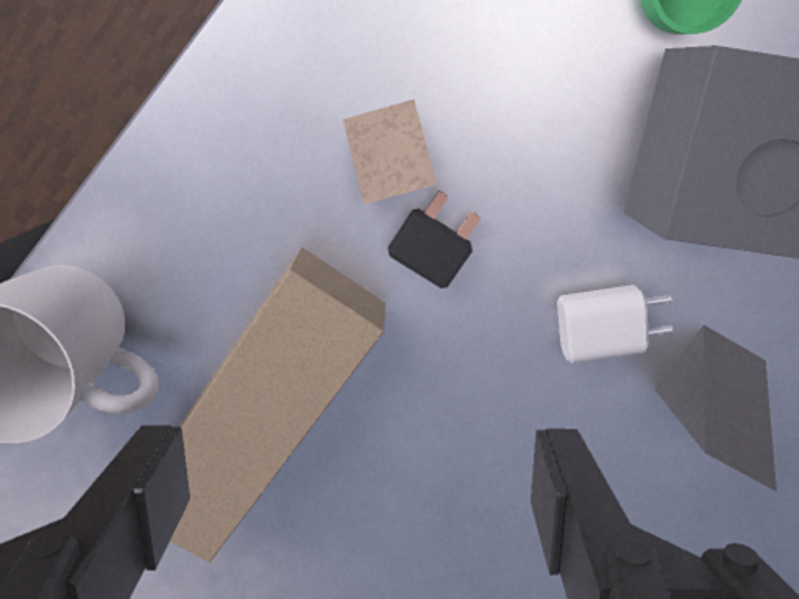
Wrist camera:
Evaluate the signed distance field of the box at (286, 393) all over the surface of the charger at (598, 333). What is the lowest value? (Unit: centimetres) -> 10.2
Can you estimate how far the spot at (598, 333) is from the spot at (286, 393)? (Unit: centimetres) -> 17.9
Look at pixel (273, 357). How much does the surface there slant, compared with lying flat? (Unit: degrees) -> 0
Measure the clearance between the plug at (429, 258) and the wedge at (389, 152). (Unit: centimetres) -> 0.7
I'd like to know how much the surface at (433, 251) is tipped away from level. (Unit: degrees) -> 0
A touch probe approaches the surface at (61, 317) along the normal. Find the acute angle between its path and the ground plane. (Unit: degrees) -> 1
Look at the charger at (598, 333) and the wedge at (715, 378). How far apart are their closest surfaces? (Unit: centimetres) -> 2.1
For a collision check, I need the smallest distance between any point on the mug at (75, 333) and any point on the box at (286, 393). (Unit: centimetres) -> 2.1
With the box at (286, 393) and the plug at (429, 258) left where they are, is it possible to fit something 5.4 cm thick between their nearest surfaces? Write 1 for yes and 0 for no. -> 0
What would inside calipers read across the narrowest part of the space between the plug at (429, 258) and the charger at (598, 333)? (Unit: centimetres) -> 6.0
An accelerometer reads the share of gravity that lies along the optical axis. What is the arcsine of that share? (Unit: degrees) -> 71
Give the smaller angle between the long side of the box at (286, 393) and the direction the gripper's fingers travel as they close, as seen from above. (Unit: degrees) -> 55
